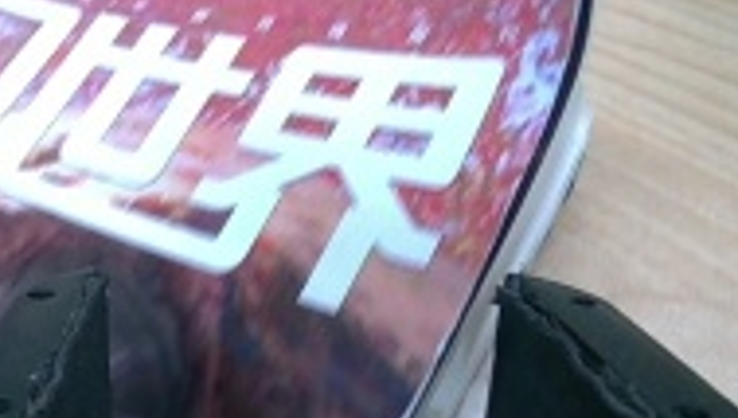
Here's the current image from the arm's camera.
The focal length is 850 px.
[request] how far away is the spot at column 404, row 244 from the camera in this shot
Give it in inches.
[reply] 4.5in.
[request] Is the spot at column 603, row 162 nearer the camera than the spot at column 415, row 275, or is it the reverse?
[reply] The spot at column 415, row 275.
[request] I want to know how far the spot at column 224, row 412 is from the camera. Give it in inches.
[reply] 4.2in.
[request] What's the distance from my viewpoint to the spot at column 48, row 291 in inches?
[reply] 3.6in.
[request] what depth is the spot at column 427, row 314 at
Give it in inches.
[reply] 4.1in.
